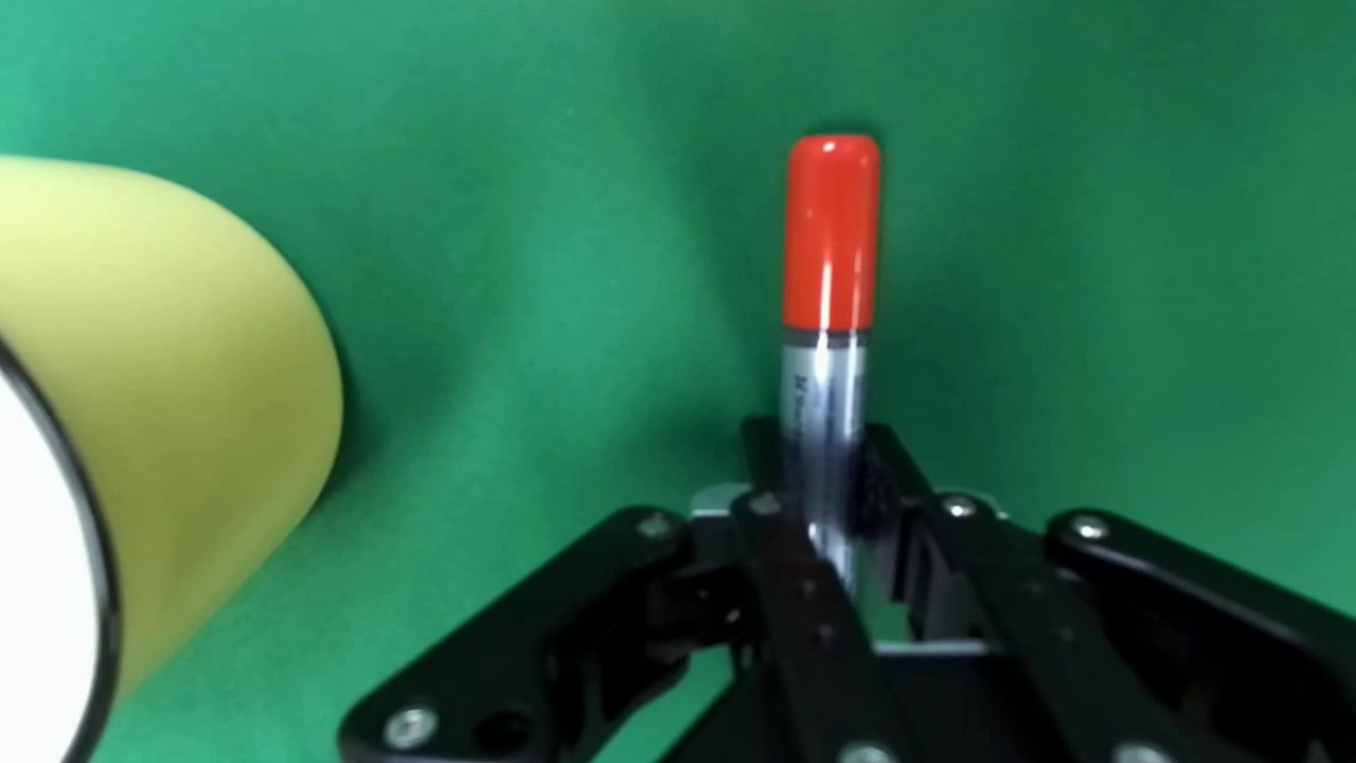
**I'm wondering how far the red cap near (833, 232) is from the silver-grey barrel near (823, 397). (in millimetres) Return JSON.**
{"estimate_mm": 32}

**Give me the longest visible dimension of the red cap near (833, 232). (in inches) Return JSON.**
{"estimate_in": 1.4}

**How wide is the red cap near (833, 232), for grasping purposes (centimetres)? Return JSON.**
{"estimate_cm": 1.8}

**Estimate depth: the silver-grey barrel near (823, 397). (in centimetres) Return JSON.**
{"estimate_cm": 15.5}

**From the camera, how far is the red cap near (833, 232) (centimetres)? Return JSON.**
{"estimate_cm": 14.9}

